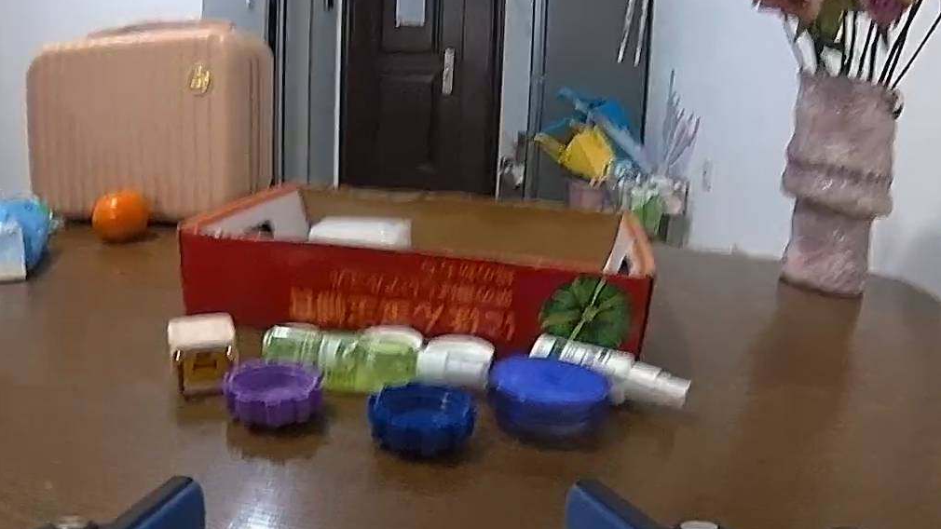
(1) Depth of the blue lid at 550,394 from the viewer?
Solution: Looks like 34.4 cm.
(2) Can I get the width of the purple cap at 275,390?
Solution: Close to 5.2 cm.
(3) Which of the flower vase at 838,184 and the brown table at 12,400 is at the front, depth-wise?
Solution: Looks like the brown table.
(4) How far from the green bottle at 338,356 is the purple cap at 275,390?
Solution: Around 4.7 cm, point to point.
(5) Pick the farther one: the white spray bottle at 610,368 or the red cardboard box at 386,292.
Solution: The red cardboard box is the farther one.
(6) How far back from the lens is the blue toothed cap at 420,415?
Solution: Depth: 34.0 cm.
